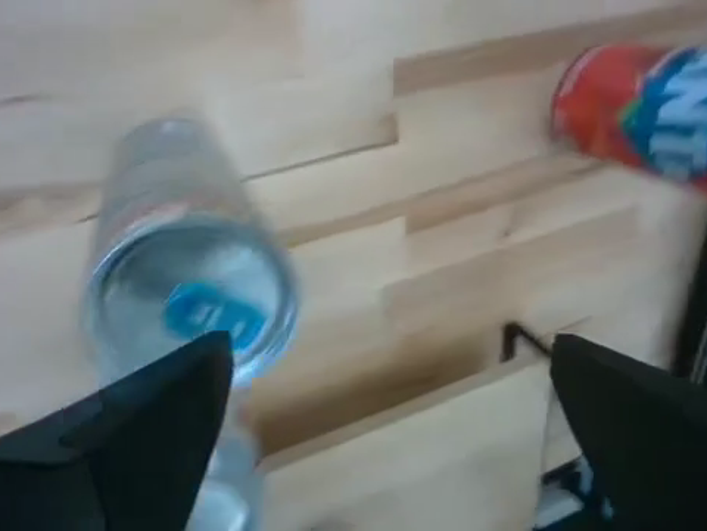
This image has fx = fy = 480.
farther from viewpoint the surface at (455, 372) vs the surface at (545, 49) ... the surface at (455, 372)
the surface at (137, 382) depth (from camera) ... 3.0 inches
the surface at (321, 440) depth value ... 11.4 inches
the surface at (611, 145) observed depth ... 10.0 inches
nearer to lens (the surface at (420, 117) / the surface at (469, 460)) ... the surface at (420, 117)
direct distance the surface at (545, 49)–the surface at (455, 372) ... 9.0 inches
